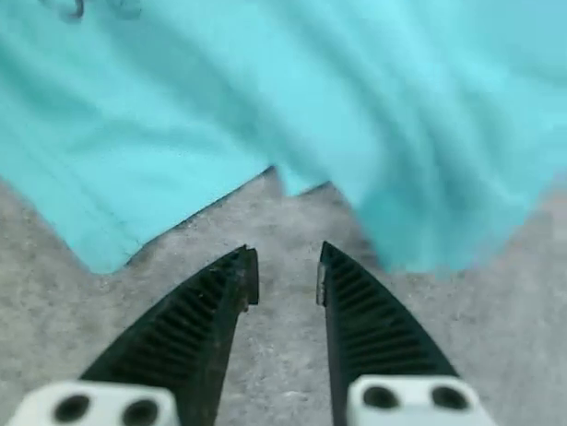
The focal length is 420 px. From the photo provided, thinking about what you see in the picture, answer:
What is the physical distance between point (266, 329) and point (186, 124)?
3.74 inches

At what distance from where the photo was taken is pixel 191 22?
135mm

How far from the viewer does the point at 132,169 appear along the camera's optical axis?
0.502 ft

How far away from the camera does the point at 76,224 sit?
0.153 meters

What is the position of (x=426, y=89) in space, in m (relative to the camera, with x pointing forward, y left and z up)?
(0.149, -0.051, 0.044)

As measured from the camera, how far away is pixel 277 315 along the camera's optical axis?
7.24 inches

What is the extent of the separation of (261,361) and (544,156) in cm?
14.7

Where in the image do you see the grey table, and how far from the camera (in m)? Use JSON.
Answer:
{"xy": [532, 344], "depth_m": 0.207}

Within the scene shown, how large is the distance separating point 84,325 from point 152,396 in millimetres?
120

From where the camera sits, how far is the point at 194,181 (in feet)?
0.513

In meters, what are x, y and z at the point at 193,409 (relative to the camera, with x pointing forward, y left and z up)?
(0.081, 0.017, -0.038)

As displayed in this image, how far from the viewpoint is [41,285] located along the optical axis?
0.551ft

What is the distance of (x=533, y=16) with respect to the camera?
0.145 m

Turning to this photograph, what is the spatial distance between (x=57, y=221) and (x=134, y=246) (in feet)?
0.091

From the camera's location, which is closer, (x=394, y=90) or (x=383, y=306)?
(x=383, y=306)

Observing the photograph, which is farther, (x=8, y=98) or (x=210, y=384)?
(x=8, y=98)

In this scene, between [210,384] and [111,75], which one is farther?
[111,75]

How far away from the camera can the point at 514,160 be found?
16.4 centimetres
